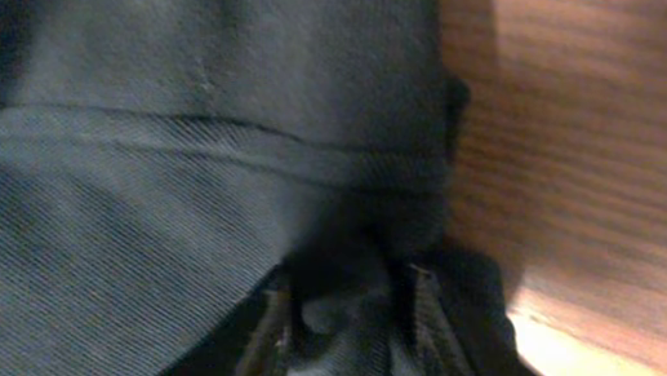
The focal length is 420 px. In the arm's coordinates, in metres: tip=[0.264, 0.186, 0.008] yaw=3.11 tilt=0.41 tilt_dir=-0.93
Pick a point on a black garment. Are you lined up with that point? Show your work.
Black garment: at (200, 88)
Going straight down, the gripper lands at: (365, 279)
Gap right in the picture ≈ -0.048 m
Gap up in the picture ≈ 0.048 m
Picture right, in the arm's axes = (cos(yaw), sin(yaw)) = (cos(3.11), sin(3.11)) = (-1.000, 0.032)
Picture up, in the arm's axes = (-sin(yaw), cos(yaw)) = (-0.032, -1.000)
Move = gap right × picture right + gap up × picture up = -0.048 × (-1.000, 0.032) + 0.048 × (-0.032, -1.000) = (0.046, -0.050) m
Goal = tip + move = (0.264, 0.186) + (0.046, -0.050) = (0.310, 0.136) m
Length of the move = √(0.046² + (-0.050)²) = 0.068 m
Lined up (within 0.02 m)? 0.068 ≥ 0.02, so no
